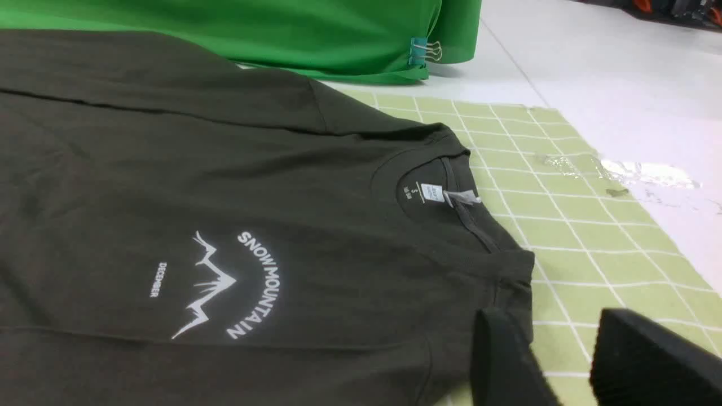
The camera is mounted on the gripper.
distance from pixel (254, 20) to pixel (111, 38) (centimeters): 15.7
pixel (111, 38) camera range (centimeters): 57.2
pixel (5, 331) depth estimate (centimeters): 26.2
pixel (497, 209) depth estimate (centimeters): 44.5
depth at pixel (311, 213) (centimeters): 39.1
distance from pixel (699, 26) to pixel (497, 209) (centimeters): 115.6
depth of pixel (699, 26) (centimeters): 125.3
